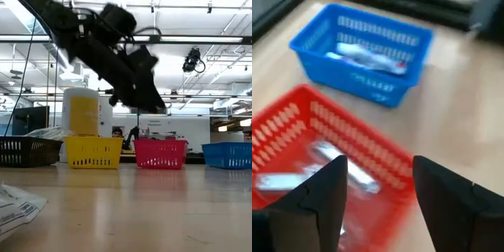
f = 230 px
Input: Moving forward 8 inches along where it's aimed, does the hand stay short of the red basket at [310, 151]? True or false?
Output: False.
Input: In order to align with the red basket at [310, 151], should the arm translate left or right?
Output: Left.
